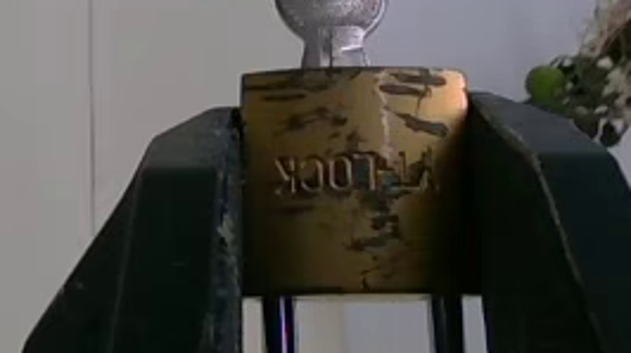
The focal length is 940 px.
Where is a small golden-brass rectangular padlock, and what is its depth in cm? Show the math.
Location: (352, 148)
Opposite edges: (354, 67), (357, 292)
Span in the image = √((357 - 354)² + (292 - 67)²) = 225 px
Real span ≈ 2.2 cm
Distance from the camera = focal length · real span / span in the image = 940 · 2.2 / 225 = 9.2 cm
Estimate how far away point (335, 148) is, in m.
0.09
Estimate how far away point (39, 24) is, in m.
0.31
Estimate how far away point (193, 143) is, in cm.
9.0
